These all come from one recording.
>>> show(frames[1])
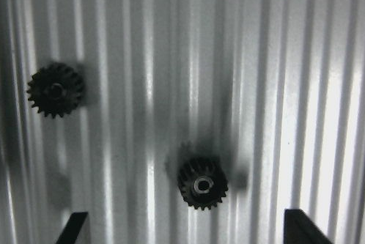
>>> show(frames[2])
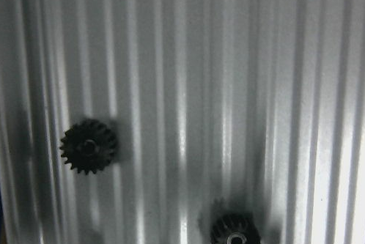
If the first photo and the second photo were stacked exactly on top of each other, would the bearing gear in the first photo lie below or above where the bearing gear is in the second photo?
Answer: Above
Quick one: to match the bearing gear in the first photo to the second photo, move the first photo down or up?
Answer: Down
